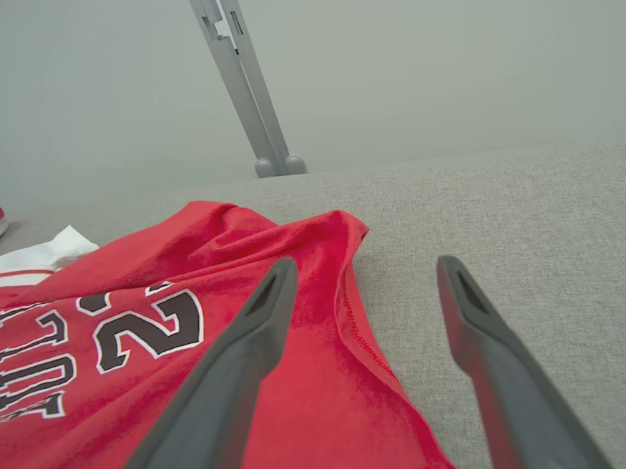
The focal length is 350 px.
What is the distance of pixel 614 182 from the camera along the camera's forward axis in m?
0.270

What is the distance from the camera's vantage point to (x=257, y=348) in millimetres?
79

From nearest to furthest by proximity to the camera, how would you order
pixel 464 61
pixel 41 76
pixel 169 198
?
1. pixel 169 198
2. pixel 464 61
3. pixel 41 76

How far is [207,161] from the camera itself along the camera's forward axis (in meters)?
0.793

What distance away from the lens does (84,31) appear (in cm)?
65.5

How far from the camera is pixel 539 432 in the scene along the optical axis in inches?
2.28

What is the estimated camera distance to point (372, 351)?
201 millimetres

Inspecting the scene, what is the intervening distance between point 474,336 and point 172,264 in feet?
0.754

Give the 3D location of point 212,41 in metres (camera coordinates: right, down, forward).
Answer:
(-0.168, -0.330, 0.624)

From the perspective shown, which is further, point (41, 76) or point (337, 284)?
point (41, 76)

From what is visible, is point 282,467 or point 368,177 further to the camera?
point 368,177

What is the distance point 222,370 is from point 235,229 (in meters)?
0.192

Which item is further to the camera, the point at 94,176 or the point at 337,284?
the point at 94,176

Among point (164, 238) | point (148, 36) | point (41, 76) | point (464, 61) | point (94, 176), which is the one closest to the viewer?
point (164, 238)

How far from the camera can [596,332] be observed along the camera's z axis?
0.181m

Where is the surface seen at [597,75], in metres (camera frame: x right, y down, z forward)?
(0.459, -0.259, 0.515)

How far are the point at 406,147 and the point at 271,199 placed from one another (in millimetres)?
391

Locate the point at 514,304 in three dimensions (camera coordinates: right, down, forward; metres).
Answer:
(0.126, 0.044, 0.208)

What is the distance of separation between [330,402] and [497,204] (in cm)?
21.0

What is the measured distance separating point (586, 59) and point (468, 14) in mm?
203

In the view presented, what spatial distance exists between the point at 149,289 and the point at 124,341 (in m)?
0.042

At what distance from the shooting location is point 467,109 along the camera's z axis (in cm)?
60.1

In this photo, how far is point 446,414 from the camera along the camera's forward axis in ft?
0.573
